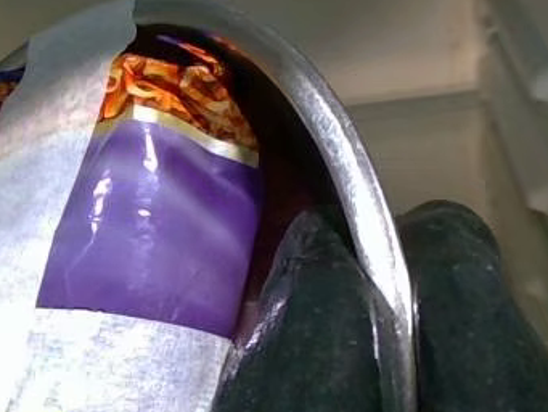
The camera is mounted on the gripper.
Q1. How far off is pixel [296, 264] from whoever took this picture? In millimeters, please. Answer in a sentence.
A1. From the lens, pixel [296, 264] is about 77 millimeters away.

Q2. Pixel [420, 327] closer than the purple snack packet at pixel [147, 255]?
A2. Yep

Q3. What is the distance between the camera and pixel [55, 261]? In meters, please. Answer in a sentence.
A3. Measured from the camera, pixel [55, 261] is 0.105 meters away.

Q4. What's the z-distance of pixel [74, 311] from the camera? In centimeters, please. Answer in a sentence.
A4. Pixel [74, 311] is at a depth of 10.1 centimeters.

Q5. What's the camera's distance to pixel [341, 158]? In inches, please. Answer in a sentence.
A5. The estimated depth of pixel [341, 158] from the camera is 3.4 inches.

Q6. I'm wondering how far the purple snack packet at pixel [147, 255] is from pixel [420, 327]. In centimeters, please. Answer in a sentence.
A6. The Euclidean distance from pixel [420, 327] to the purple snack packet at pixel [147, 255] measures 5.1 centimeters.

